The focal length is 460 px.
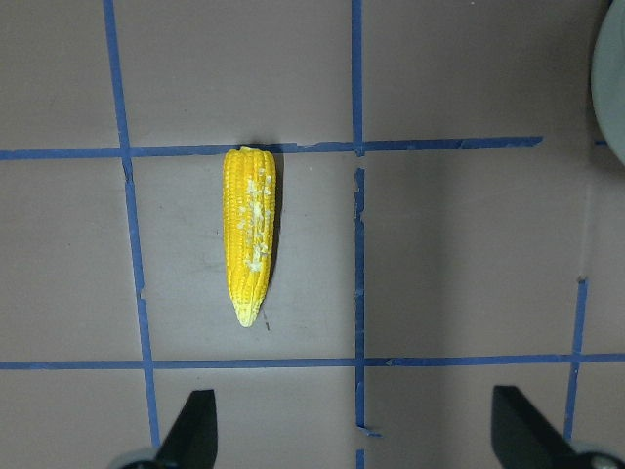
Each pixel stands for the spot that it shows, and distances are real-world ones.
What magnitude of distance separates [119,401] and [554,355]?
50.3cm

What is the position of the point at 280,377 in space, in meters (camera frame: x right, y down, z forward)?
(-0.046, 0.165, 0.524)

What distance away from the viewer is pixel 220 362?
52.1cm

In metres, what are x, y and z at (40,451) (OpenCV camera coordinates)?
(-0.344, 0.268, 0.557)

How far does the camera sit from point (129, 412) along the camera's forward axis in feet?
1.773

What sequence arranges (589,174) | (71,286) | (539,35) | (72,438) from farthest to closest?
1. (72,438)
2. (71,286)
3. (589,174)
4. (539,35)

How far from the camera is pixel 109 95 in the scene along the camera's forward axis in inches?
17.85

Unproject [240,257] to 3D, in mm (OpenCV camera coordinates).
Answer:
(-77, 23, 443)

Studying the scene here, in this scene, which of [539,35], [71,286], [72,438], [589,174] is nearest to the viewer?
[539,35]

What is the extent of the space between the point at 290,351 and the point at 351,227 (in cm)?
15.8

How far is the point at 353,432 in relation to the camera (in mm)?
540

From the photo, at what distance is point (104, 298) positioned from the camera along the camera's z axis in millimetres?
505

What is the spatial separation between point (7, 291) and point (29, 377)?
0.352 ft

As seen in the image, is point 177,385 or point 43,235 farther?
point 177,385

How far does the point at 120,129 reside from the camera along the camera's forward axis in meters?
0.461

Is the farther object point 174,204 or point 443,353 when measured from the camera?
point 443,353

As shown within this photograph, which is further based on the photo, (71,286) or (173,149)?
(71,286)

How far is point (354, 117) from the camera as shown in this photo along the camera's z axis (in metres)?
0.455

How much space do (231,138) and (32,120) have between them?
7.96 inches

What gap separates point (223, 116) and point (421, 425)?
1.350 feet

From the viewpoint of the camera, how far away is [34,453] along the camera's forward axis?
0.558 metres

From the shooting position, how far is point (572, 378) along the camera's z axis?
0.518 meters

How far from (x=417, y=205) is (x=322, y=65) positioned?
169 millimetres
